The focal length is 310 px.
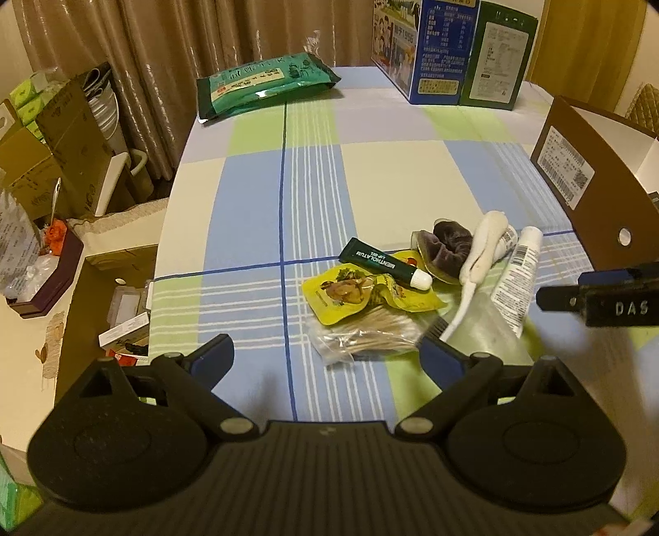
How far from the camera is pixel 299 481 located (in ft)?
0.149

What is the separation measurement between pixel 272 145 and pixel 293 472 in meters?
0.386

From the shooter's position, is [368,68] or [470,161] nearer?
[470,161]

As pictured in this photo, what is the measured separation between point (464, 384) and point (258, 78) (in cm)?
47.9

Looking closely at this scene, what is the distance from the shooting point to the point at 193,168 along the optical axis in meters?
0.355

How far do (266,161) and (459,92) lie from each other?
1.136 feet

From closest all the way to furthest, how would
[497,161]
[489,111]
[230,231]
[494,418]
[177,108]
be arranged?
[494,418] < [230,231] < [497,161] < [489,111] < [177,108]

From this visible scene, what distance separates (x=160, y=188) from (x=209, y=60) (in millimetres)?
690

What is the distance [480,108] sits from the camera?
449mm

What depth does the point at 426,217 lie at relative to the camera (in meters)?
0.307

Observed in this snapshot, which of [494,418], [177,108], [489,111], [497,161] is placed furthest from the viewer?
[177,108]

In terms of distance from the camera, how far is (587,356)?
21.4cm

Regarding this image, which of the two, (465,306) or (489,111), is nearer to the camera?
(465,306)

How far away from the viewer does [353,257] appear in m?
0.266

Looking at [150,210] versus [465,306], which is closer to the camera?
[465,306]

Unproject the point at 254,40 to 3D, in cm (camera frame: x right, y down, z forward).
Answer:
(-30.9, -94.0, 99.7)

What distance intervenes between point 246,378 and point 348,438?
0.602 feet

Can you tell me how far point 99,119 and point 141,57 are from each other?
31.6 centimetres

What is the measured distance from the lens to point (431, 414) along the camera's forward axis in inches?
2.54

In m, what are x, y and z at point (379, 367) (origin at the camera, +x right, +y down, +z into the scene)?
(0.039, 0.077, 0.225)

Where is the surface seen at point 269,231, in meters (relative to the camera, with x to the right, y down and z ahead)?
(-0.059, -0.035, 0.298)

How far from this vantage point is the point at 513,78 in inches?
15.54

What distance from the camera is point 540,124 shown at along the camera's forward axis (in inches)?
17.27
